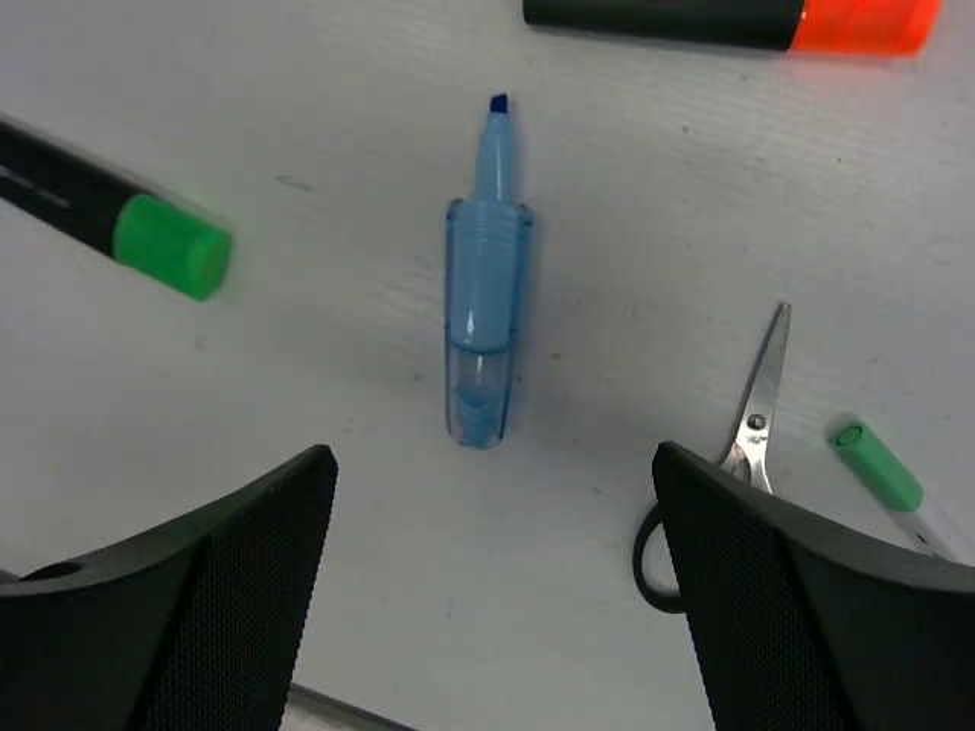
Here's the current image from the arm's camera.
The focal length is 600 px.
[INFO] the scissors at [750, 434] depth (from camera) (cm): 20
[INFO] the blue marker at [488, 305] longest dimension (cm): 11
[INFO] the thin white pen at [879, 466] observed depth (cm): 19
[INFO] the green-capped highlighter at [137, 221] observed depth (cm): 20
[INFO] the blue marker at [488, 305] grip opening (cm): 3
